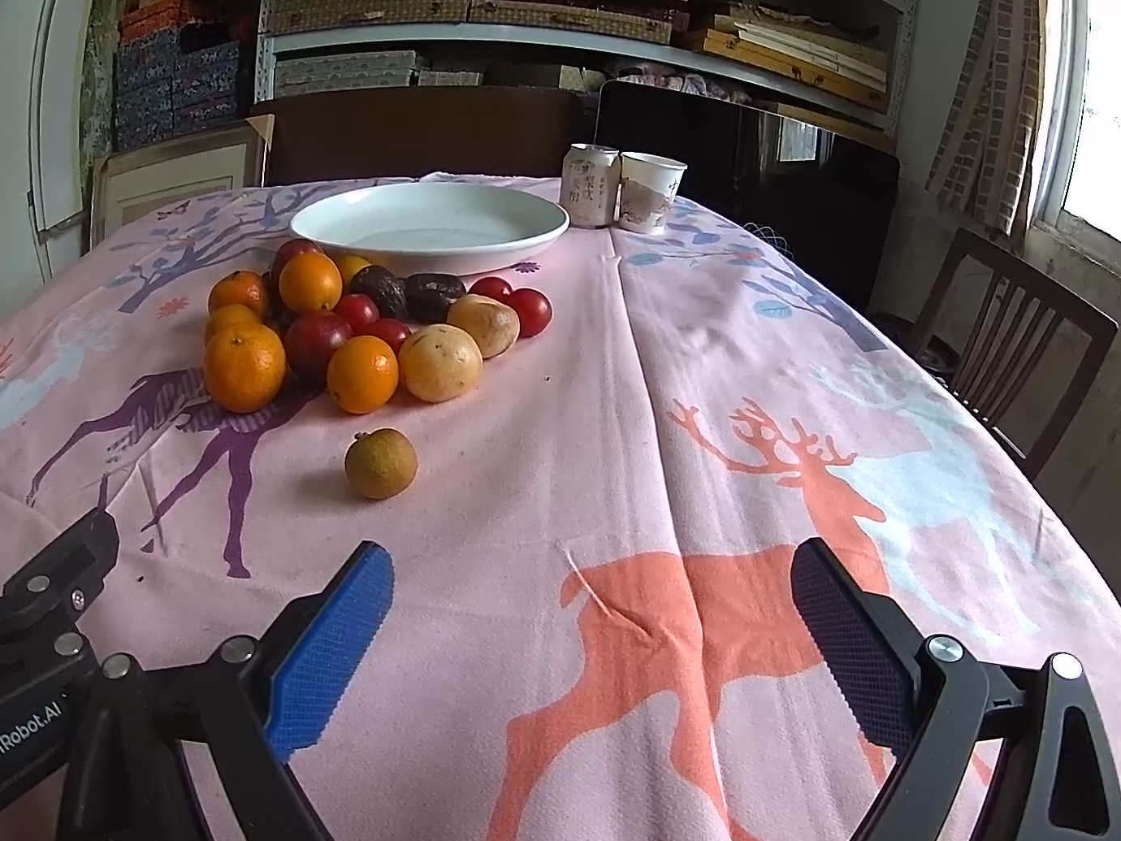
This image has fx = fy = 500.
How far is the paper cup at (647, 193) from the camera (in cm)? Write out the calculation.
Real size ≈ 5.9 cm
Endpoints: (620, 190), (674, 197)
Size in the image = √((674 − 620)² + (197 − 190)²) = 54 px
Distance from the camera = focal length × real size / size in the image = 500 × 5.9 / 54 = 54.6 cm
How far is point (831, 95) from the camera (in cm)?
119.8
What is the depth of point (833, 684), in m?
0.14
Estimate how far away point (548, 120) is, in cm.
113.5
